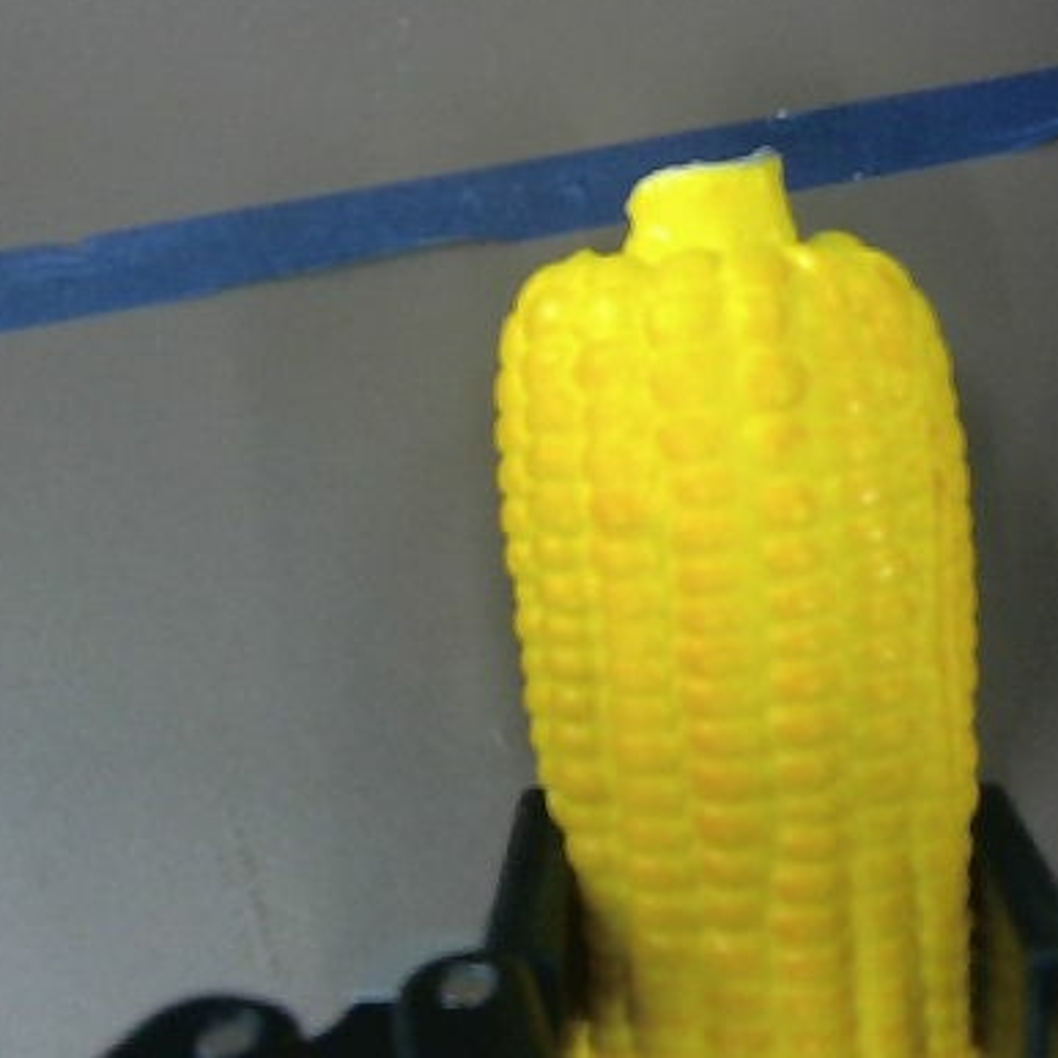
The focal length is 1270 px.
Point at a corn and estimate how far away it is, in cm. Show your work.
Position in the image: (735, 522)
Endpoints: (518, 628), (975, 597)
Span in the image = √((975 - 518)² + (628 - 597)²) = 458 px
True span ≈ 4.7 cm
Depth = focal length × true span / span in the image = 1270 × 4.7 / 458 = 13.0 cm
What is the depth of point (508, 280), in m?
0.161
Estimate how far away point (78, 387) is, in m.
0.156
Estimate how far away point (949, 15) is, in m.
0.166
